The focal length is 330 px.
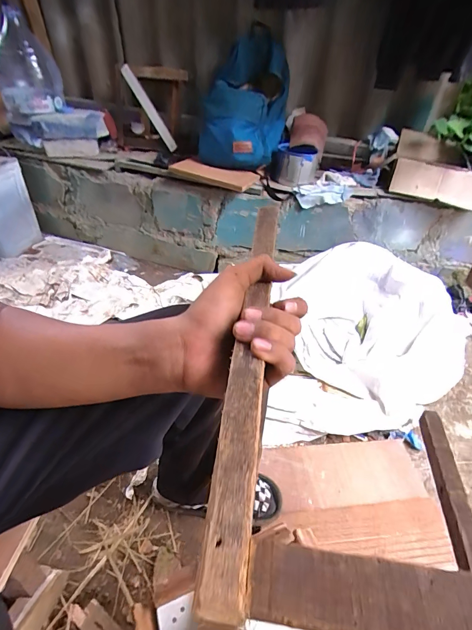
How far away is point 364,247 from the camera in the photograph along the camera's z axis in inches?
47.69

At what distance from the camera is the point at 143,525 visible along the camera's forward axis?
709 millimetres

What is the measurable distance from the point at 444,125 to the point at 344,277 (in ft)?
2.141

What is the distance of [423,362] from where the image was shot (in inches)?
39.64

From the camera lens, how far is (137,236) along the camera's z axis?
1.401m

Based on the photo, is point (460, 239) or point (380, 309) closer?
point (380, 309)

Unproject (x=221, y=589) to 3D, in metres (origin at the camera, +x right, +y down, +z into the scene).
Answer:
(-0.006, 0.113, 0.138)

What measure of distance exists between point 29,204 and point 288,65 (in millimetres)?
1209

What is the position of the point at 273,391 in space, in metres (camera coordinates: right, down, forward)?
(0.106, 0.215, 0.936)

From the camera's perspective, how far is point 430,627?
13.2cm

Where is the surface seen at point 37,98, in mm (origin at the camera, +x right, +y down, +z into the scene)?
(-794, -866, 1337)

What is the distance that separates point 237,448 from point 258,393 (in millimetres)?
37

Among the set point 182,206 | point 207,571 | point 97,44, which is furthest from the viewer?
point 97,44

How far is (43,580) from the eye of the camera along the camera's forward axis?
57.6 cm

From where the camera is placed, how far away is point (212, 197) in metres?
1.220

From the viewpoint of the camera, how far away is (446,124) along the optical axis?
3.865 ft

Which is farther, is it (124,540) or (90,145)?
(90,145)

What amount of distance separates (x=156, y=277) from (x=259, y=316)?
1.201 m

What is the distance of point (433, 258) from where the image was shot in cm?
132.3

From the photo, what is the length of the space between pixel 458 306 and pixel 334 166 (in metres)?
0.757

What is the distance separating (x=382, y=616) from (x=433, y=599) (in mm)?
23

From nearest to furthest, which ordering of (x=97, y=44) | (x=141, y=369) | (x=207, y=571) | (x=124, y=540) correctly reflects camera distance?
(x=207, y=571), (x=141, y=369), (x=124, y=540), (x=97, y=44)
